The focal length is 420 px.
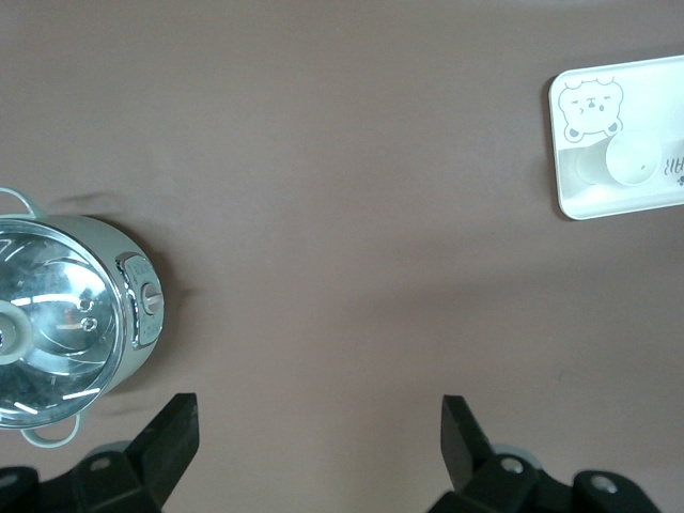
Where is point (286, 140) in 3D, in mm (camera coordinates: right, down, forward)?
(-84, -174, 596)

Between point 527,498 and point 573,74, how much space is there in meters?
0.682

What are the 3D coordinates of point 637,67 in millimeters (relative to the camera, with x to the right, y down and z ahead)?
(439, -291, 618)

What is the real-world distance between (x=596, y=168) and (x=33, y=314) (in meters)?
0.766

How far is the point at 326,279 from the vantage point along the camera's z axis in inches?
24.36

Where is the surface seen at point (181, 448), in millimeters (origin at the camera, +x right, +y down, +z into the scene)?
(-55, 62, 137)

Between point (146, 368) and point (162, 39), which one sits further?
point (146, 368)

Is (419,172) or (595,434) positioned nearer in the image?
(419,172)

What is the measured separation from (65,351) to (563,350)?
2.323ft

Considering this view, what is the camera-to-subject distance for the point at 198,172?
1.943 ft

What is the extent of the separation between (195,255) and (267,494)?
1.271ft

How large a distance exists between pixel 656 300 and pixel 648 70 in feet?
1.170

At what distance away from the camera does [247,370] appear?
0.624m

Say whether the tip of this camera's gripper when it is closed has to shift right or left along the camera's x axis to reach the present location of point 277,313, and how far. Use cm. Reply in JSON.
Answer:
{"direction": "left", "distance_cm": 9.1}

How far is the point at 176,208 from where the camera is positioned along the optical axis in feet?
1.951

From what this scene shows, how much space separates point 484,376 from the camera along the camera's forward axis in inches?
25.60

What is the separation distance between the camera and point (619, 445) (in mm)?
678

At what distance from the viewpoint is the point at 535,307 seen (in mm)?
646

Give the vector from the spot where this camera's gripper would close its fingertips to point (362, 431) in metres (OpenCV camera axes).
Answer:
(0.038, 0.203, 0.480)

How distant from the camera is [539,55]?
610 millimetres

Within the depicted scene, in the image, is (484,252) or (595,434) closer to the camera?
(484,252)

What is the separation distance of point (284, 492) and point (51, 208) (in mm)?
546

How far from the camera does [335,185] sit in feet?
1.992

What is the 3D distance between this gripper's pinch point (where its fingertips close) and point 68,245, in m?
0.437

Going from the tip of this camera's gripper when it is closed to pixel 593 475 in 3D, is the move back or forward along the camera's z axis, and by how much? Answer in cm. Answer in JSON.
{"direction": "back", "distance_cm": 6.5}
